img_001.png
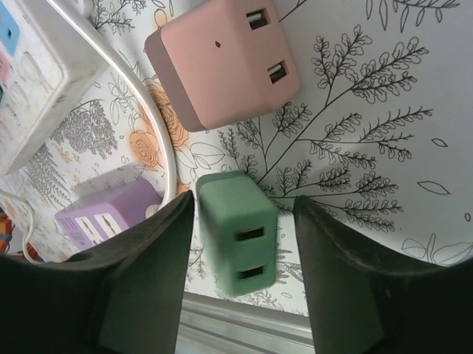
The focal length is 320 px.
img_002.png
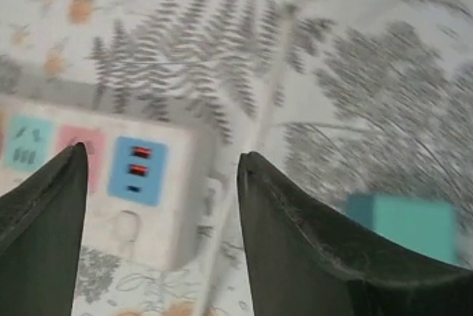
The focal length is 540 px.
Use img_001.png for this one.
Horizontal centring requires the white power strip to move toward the right.
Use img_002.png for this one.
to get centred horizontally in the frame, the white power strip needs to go right.
